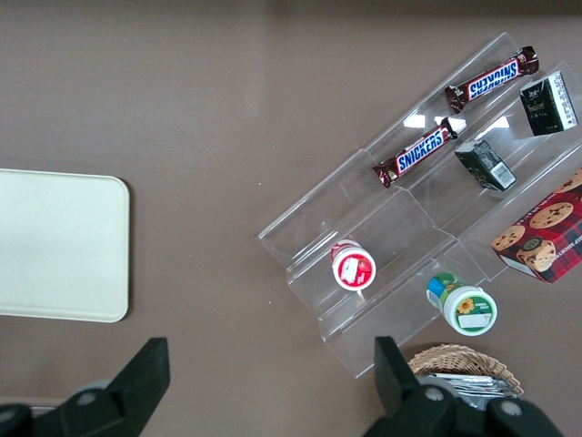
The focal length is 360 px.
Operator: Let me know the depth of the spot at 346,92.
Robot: Approximately 57.6cm.
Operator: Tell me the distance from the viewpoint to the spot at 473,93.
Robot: It's roughly 52.2cm from the lens.
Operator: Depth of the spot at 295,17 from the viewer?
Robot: I'd say 56.3cm.
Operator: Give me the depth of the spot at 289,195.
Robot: Depth: 59.7cm.
